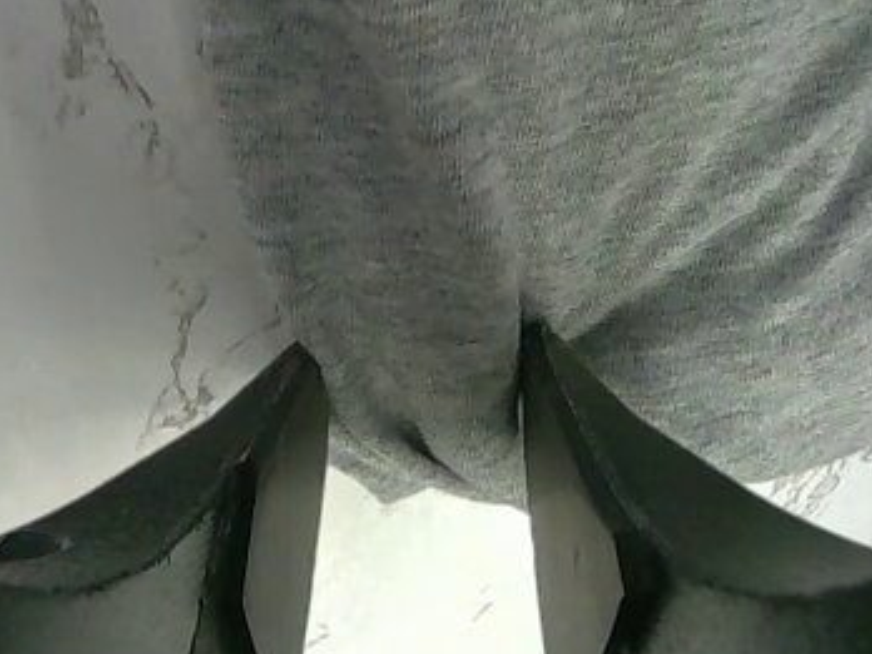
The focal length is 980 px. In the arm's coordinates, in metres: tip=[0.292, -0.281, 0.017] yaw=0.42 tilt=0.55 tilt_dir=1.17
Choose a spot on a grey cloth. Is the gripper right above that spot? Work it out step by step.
Grey cloth: pixel (725, 8)
Where the gripper would land: (418, 361)
Offset right in the picture ~ 0.050 m
Offset up in the picture ~ 0.048 m
Picture right, in the arm's axes = (cos(yaw), sin(yaw)) = (cos(0.42), sin(0.42)) = (0.913, 0.408)
Picture up, in the arm's axes = (-sin(yaw), cos(yaw)) = (-0.408, 0.913)
Move = offset right * picture right + offset up * picture up = 0.050 * (0.913, 0.408) + 0.048 * (-0.408, 0.913) = (0.026, 0.064) m
Target = tip + move = (0.292, -0.281) + (0.026, 0.064) = (0.318, -0.217) m
Distance to move = sqrt(0.026**2 + 0.064**2) = 0.069 m
Lined up (within 0.02 m)? 0.069 >= 0.02, so no
